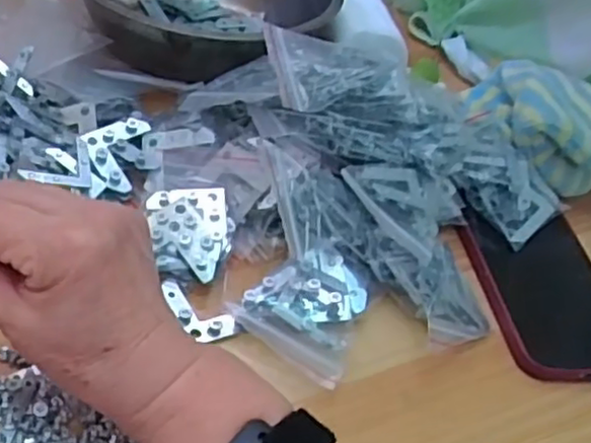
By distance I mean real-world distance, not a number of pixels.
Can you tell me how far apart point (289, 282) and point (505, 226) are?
0.168 meters

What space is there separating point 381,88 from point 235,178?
102 mm

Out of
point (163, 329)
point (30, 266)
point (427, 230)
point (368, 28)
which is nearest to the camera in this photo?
point (30, 266)

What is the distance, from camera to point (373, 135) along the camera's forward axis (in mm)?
441

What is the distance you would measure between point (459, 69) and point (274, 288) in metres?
0.342

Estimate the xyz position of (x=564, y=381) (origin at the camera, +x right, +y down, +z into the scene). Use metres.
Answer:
(0.146, 0.088, 0.400)

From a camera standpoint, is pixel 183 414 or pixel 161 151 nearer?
pixel 183 414

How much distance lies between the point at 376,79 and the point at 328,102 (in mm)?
33

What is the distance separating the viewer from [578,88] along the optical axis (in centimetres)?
55.0

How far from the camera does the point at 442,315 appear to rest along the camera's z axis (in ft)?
1.313

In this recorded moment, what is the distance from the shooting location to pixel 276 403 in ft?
0.899

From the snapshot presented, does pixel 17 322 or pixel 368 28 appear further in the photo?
pixel 368 28

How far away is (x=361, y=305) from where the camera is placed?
0.391 metres

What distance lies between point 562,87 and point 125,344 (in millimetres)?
414

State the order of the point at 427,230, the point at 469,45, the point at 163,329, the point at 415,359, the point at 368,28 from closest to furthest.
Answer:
the point at 163,329 < the point at 415,359 < the point at 427,230 < the point at 368,28 < the point at 469,45

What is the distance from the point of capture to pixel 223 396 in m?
0.261

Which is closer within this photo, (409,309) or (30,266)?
(30,266)

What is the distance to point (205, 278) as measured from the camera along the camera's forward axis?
379mm

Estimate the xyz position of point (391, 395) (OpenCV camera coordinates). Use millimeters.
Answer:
(49, 90, 368)

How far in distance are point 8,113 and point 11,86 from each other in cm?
2.7

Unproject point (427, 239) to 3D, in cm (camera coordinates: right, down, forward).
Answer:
(7.6, 1.1, 42.4)

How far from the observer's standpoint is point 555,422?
0.381 metres

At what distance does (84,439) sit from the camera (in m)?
0.301
